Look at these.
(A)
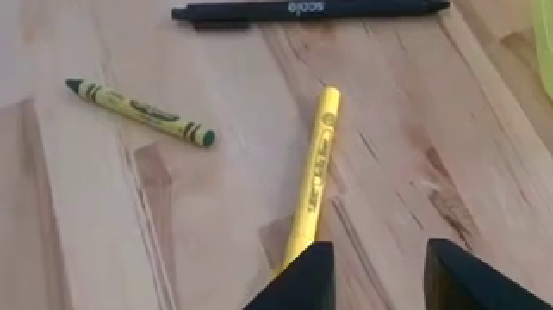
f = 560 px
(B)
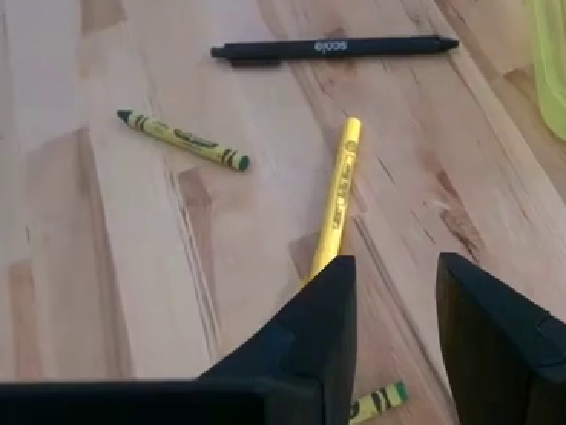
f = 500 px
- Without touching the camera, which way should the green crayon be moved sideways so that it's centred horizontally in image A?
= right
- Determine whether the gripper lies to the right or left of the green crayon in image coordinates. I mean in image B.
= right
